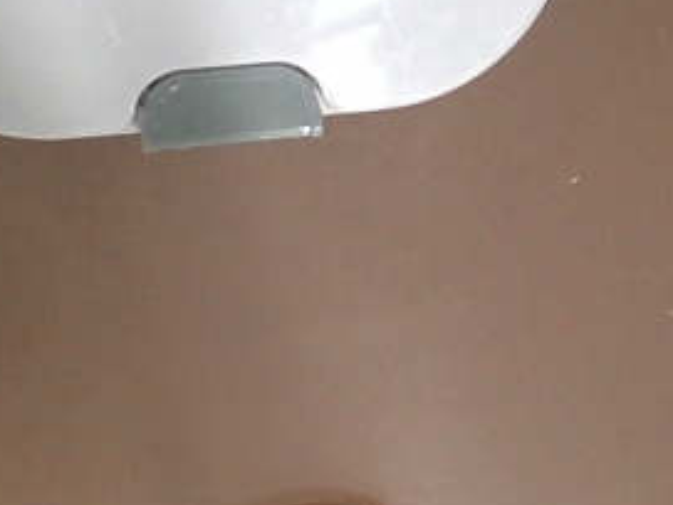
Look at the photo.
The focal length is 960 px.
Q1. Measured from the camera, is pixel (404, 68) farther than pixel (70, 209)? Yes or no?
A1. no

